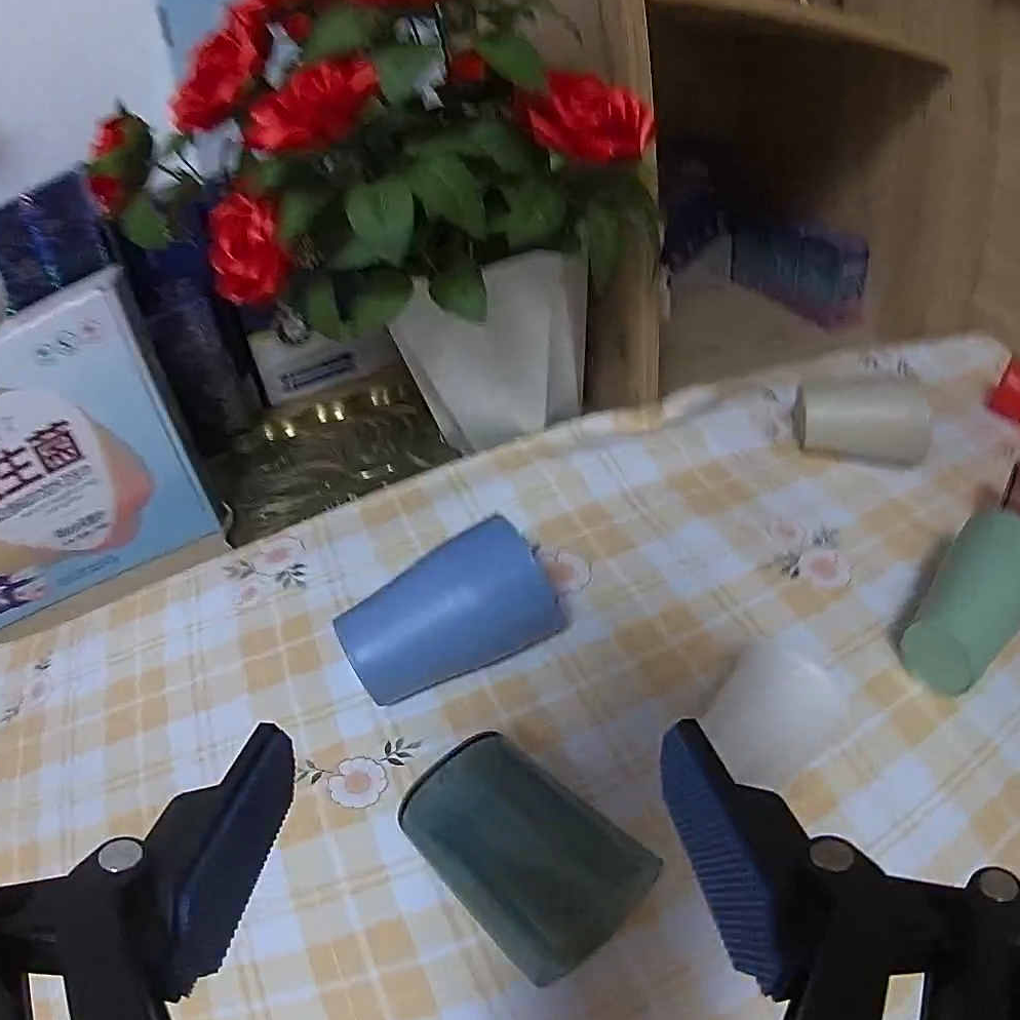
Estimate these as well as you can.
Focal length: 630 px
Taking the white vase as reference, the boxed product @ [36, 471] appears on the left side in the photo.
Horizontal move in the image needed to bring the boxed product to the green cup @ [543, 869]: right.
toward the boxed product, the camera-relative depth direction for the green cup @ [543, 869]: farther
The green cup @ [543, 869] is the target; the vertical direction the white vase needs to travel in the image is down.
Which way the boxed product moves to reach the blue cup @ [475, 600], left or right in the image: right.
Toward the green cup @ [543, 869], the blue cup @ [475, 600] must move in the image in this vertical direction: down.
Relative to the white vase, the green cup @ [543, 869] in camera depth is closer.
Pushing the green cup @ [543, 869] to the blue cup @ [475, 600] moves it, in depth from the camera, farther
